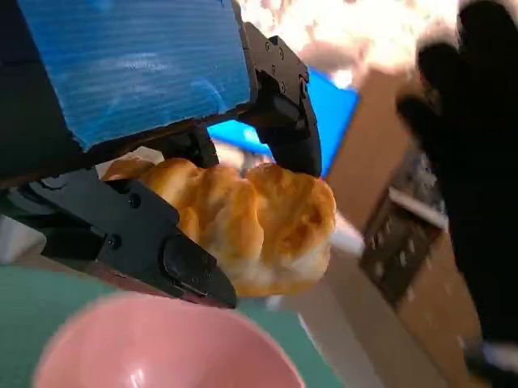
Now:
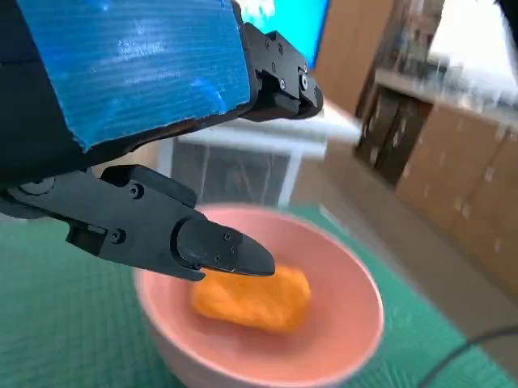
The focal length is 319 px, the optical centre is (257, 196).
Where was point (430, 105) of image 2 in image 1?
[439, 229]
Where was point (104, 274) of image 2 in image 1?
[30, 343]
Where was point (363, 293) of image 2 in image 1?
out of view
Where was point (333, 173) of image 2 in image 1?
[334, 280]
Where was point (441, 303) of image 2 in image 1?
out of view
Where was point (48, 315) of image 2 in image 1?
out of view
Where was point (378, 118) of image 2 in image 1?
[389, 234]
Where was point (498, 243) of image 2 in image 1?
out of view
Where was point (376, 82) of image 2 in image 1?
[389, 199]
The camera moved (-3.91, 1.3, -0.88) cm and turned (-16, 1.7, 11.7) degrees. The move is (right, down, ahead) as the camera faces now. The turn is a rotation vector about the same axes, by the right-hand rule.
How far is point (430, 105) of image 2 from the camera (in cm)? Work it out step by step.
In image 1: (439, 229)
Lens distortion: small
With the camera's turn undone = (439, 229) rotated by (16, -1.7, -11.7) degrees = (425, 103)
Disparity in x = 425 − 430 = -5 px, too small to triangulate
Depth by eye ≈ 269.6 cm
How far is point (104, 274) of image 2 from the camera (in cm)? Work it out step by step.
In image 1: (30, 343)
Lens distortion: small
With the camera's turn undone = (30, 343) rotated by (16, -1.7, -11.7) degrees = (62, 286)
Disparity in x = 62 − 104 = -42 px
Pixels from centre = 62 − 257 = -195 px
Depth = (focal length × move right − pixels from centre × move ahead) / disparity = (319 × (-3.91) − (-195) × (-0.88)) / (-42) = (-1247.29 − 171.6) / (-42) = -1418.89 / (-42) = 33.8 cm
